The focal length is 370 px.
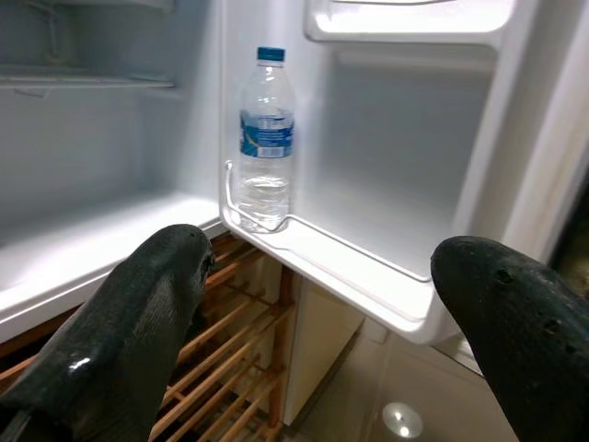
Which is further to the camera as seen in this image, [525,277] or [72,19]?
[72,19]

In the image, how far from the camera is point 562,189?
0.860 ft

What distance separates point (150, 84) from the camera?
522mm

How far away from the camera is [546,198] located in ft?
0.88

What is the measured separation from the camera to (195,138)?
21.75 inches

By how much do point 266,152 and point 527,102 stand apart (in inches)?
9.81

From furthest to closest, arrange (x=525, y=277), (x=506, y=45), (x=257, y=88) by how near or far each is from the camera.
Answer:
(x=257, y=88) > (x=506, y=45) > (x=525, y=277)

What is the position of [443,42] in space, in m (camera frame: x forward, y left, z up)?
(0.264, -0.104, 0.124)

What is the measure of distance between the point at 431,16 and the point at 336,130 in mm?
142

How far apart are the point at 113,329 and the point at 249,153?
37.1cm

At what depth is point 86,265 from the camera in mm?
423

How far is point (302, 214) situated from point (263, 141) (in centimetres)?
11.0

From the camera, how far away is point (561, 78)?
0.795ft

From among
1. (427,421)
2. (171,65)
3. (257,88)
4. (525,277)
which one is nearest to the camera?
(525,277)

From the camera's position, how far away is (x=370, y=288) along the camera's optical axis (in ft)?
1.21

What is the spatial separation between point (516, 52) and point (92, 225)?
1.697 feet

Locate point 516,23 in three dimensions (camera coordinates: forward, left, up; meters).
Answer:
(0.226, -0.134, 0.117)

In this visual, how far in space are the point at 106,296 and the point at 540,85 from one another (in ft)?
0.94

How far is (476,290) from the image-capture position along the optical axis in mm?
82

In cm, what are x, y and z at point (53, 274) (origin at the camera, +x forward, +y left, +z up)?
(40.0, 26.5, -6.4)

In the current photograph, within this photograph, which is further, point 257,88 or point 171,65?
point 171,65

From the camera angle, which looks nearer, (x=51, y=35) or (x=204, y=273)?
(x=204, y=273)

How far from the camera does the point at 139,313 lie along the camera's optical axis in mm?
62
